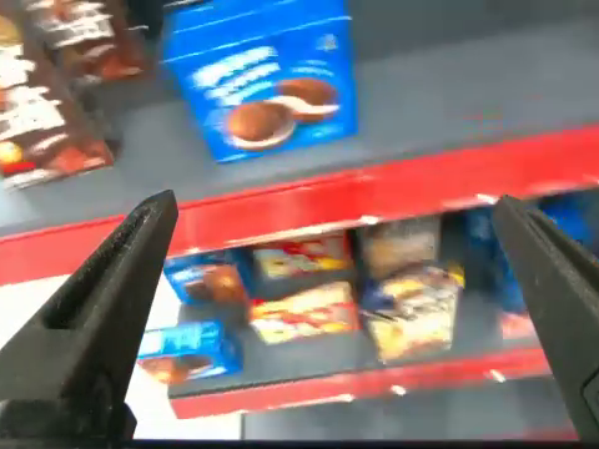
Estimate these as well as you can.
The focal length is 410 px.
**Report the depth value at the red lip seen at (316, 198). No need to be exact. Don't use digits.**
Two hundred ninety-three millimetres.

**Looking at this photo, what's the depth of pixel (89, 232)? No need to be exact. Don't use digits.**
Three hundred thirteen millimetres.

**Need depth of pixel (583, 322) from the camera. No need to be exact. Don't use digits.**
Eighty-one millimetres.

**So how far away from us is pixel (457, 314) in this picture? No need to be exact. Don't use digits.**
Six hundred sixteen millimetres.

